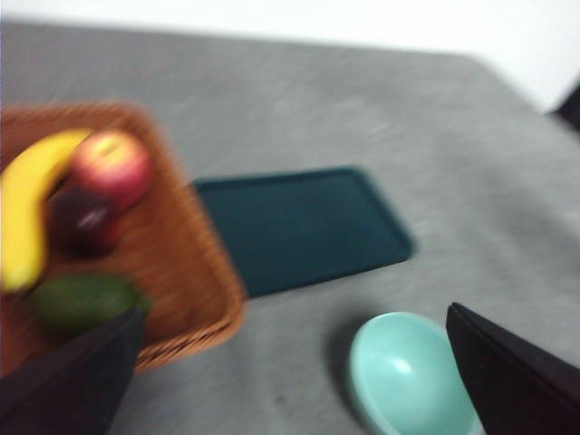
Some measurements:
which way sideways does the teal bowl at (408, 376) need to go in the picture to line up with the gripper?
Left.
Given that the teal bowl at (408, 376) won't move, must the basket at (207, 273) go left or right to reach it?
Right.
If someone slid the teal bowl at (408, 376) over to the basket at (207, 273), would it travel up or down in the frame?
Up.
